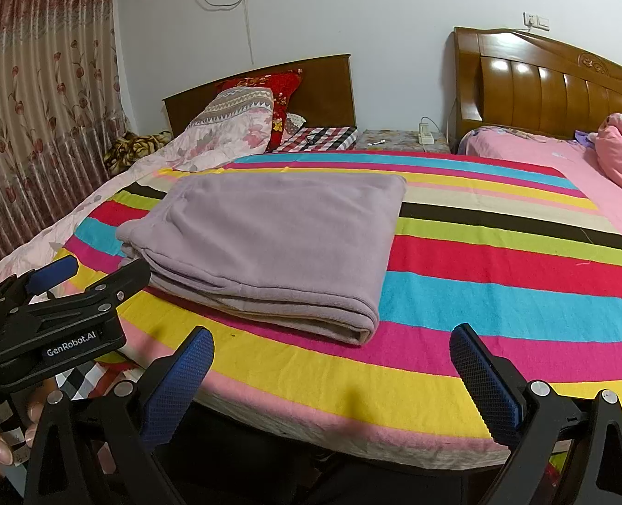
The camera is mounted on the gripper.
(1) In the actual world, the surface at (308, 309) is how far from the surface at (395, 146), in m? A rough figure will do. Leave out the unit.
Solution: 1.30
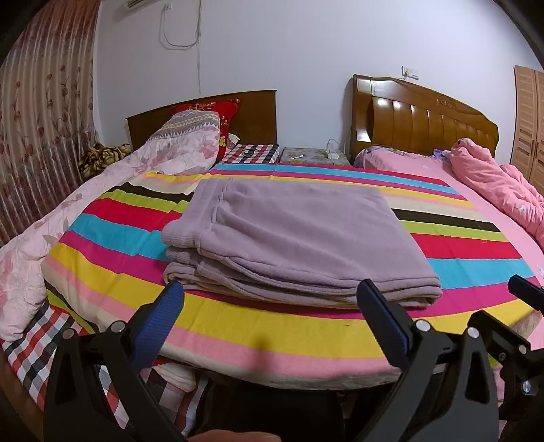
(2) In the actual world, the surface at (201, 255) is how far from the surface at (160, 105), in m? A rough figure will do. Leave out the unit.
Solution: 1.96
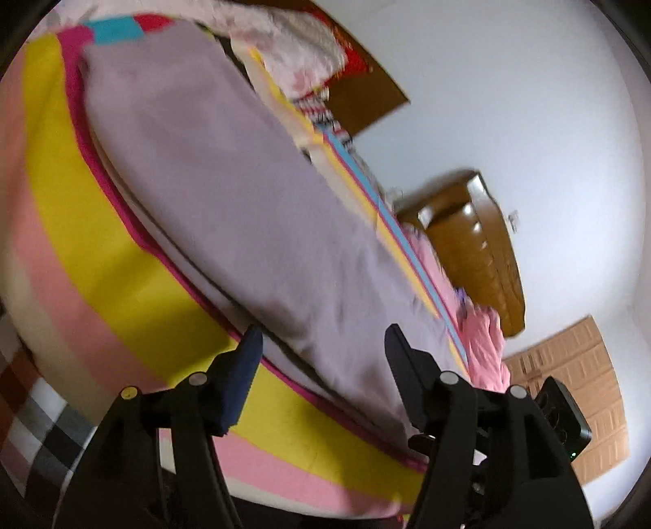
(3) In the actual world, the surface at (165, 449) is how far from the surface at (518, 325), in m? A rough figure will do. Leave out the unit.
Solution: 2.77
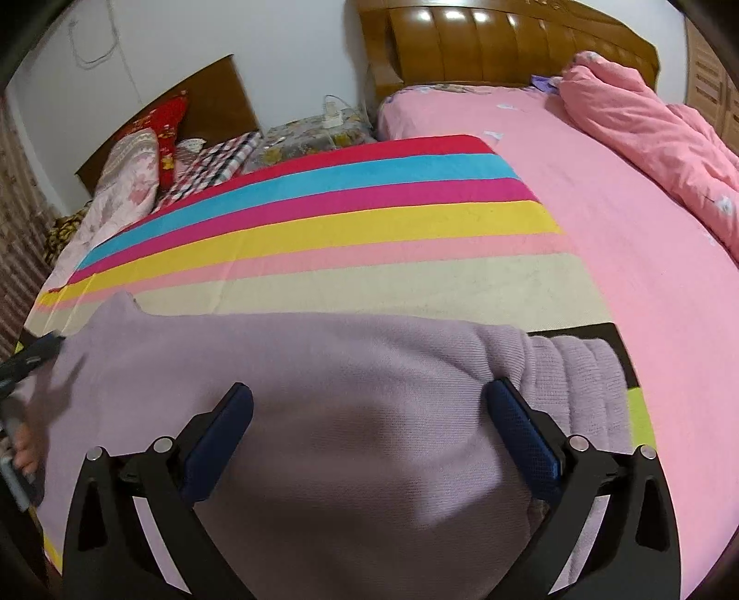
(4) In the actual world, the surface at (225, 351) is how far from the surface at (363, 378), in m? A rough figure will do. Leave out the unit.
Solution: 0.08
